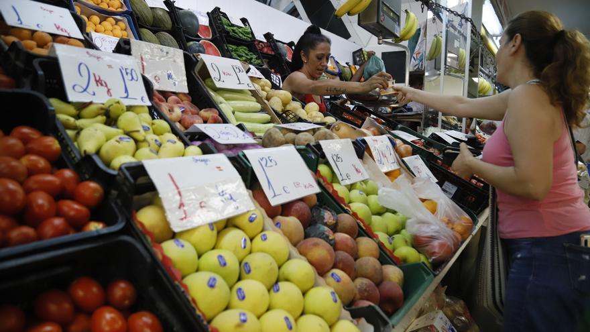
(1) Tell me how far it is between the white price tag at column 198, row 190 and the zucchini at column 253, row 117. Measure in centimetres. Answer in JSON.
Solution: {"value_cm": 87.5}
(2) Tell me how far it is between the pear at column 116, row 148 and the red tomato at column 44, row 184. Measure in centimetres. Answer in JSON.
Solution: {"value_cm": 19.1}
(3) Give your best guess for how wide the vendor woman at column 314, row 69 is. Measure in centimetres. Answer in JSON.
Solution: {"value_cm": 37.3}
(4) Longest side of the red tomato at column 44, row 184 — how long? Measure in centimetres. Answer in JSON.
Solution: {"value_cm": 7.2}
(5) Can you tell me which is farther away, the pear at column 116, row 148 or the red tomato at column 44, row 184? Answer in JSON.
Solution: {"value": "pear"}
